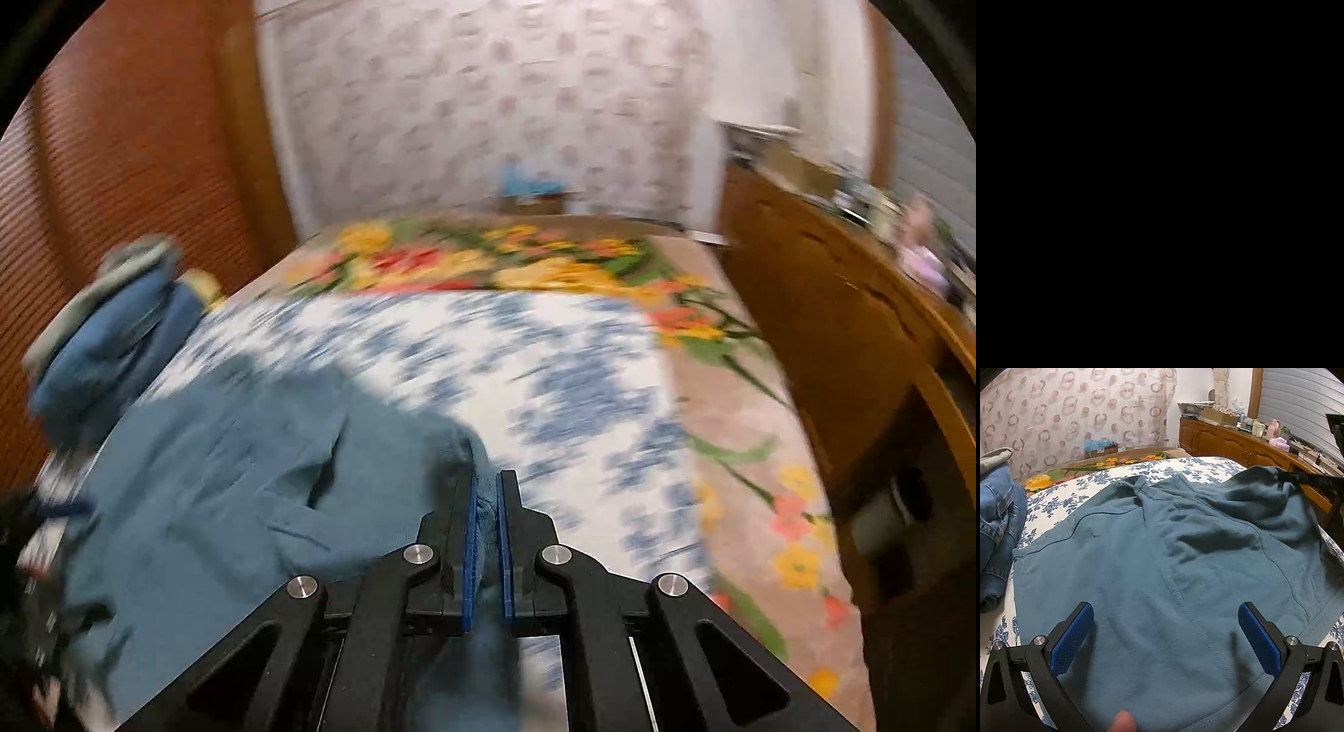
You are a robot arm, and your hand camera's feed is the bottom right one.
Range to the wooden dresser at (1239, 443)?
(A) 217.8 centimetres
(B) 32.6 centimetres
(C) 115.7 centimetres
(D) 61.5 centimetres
C

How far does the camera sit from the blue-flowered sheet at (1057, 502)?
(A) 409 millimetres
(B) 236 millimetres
B

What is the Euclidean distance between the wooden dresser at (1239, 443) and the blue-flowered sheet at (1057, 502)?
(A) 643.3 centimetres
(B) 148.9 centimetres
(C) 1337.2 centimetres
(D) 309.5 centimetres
B

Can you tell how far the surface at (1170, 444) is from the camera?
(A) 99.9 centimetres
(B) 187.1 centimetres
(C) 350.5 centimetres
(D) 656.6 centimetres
B

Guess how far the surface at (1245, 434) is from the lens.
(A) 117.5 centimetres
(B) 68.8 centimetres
A

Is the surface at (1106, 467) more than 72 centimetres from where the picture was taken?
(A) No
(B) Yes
B

